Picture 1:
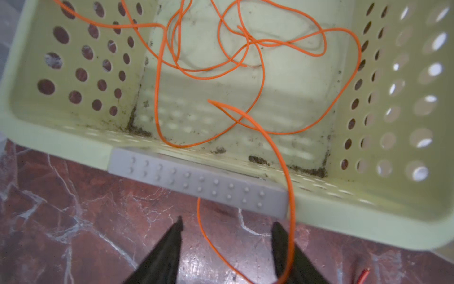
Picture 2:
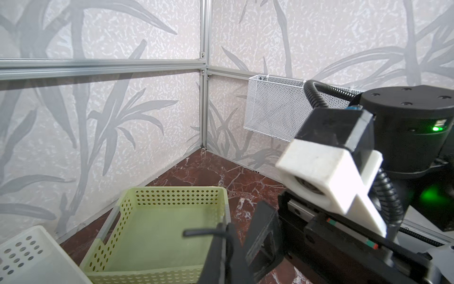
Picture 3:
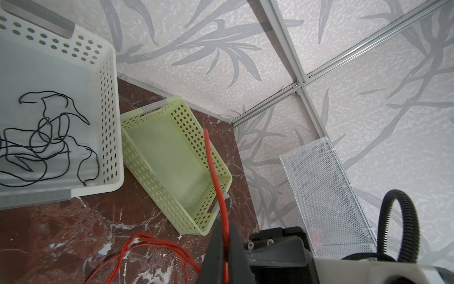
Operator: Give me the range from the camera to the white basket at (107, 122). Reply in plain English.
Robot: The camera depth at the white basket at (107, 122) is 12.1 inches.
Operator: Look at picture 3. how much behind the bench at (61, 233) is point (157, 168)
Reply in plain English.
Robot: With the bench at (61, 233) set to zero depth, point (157, 168) sits at 6.5 inches.
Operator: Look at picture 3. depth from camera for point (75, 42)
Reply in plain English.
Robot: Point (75, 42) is at a depth of 12.3 inches.
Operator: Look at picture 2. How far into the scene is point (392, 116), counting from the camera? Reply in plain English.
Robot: The distance from the camera to point (392, 116) is 4.7 inches.
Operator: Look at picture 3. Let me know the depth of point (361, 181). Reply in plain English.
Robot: Point (361, 181) has a depth from the camera of 22.5 inches.
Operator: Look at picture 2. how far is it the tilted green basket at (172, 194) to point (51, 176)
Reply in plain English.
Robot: Taking depth into account, the tilted green basket at (172, 194) and point (51, 176) are 11.3 inches apart.
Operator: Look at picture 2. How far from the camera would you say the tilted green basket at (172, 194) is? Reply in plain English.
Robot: The tilted green basket at (172, 194) lies at roughly 19.3 inches from the camera.
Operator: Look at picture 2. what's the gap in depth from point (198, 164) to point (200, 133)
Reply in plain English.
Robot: The front-to-back separation from point (198, 164) back to point (200, 133) is 6.0 inches.
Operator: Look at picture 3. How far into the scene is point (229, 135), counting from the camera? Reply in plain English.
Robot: The estimated depth of point (229, 135) from the camera is 30.5 inches.
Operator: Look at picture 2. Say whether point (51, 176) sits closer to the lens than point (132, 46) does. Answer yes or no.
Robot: yes
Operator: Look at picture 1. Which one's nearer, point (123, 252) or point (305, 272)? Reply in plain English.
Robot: Of point (123, 252) and point (305, 272), nearest the camera position is point (305, 272).
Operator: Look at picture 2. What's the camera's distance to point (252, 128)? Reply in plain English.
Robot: The camera depth at point (252, 128) is 24.1 inches.
